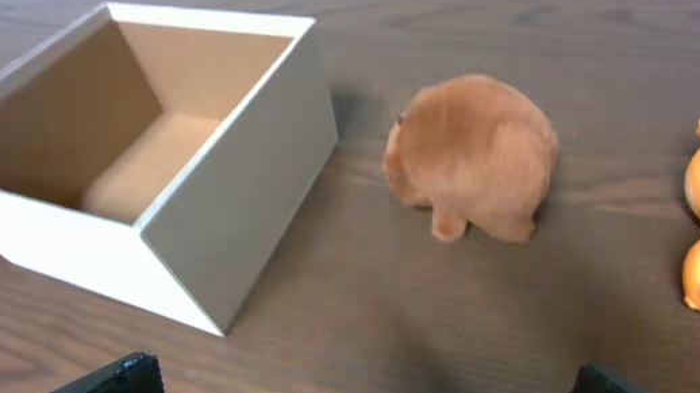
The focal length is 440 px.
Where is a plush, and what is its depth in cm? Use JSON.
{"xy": [470, 147], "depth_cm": 23.9}
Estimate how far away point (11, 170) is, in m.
0.29
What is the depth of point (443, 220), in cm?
28.2
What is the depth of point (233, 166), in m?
0.24
